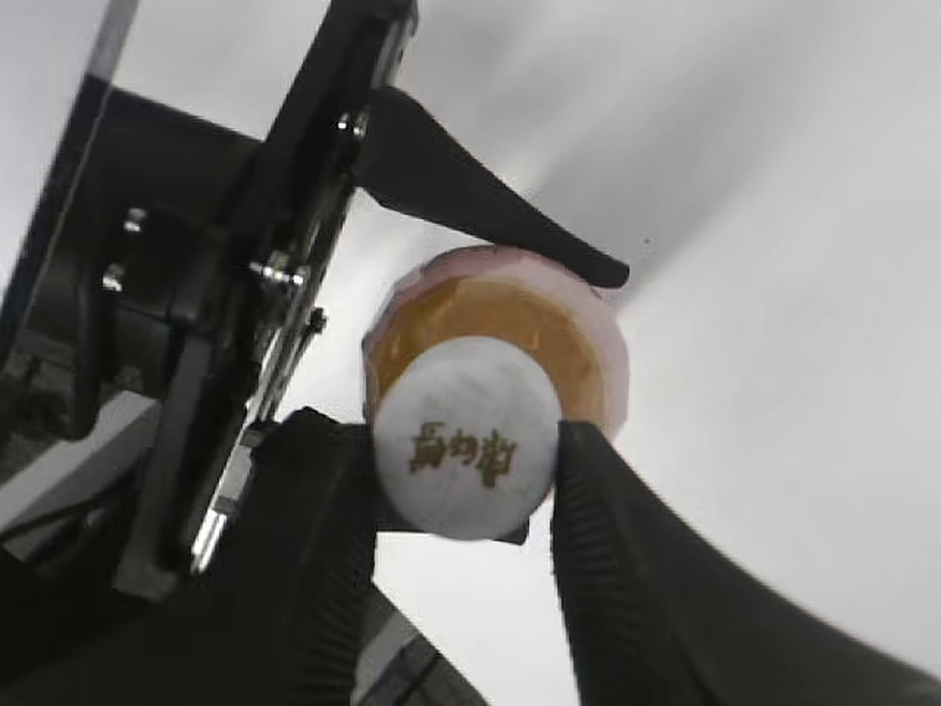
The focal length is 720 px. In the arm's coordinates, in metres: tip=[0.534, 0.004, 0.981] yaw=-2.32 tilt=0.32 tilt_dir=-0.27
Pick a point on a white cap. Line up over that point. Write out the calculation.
White cap: at (465, 427)
Spot straight below the gripper: (466, 478)
Error right in the image ≈ 0.001 m
Error up in the image ≈ 0.012 m
Image right, in the arm's axes = (cos(yaw), sin(yaw)) = (cos(-2.32), sin(-2.32)) = (-0.681, -0.732)
Image up, in the arm's axes = (-sin(yaw), cos(yaw)) = (0.732, -0.681)
Move = error right × image right + error up × image up = 0.001 × (-0.681, -0.732) + 0.012 × (0.732, -0.681) = (0.008, -0.009) m
Target = tip + move = (0.534, 0.004) + (0.008, -0.009) = (0.542, -0.005) m
Distance to move = √(0.008² + (-0.009)²) = 0.012 m
Lined up to begin with (within 0.02 m)? 0.012 < 0.02, so yes
